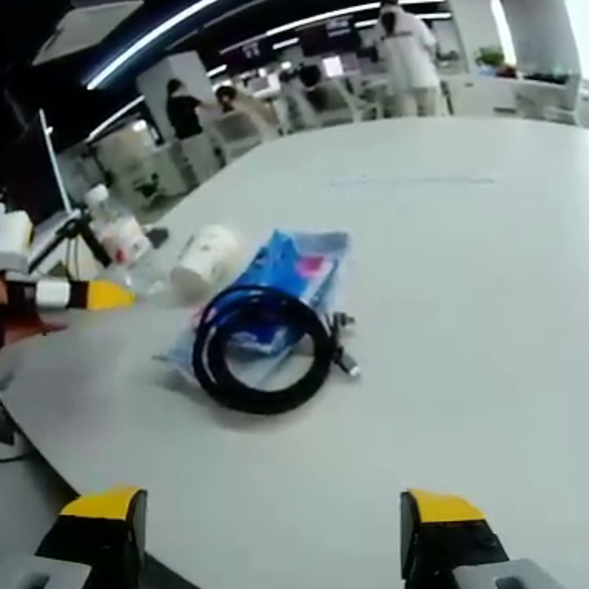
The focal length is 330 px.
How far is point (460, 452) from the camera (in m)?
0.165
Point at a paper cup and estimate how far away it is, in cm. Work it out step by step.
Location: (210, 253)
Endpoints: (187, 245), (222, 280)
Span in the image = √((222 − 187)² + (280 − 245)²) = 49 px
Physical span ≈ 6.1 cm
Distance from the camera = focal length × physical span / span in the image = 330 × 6.1 / 49 = 41.1 cm
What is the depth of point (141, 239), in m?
0.419
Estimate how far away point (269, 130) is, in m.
2.528
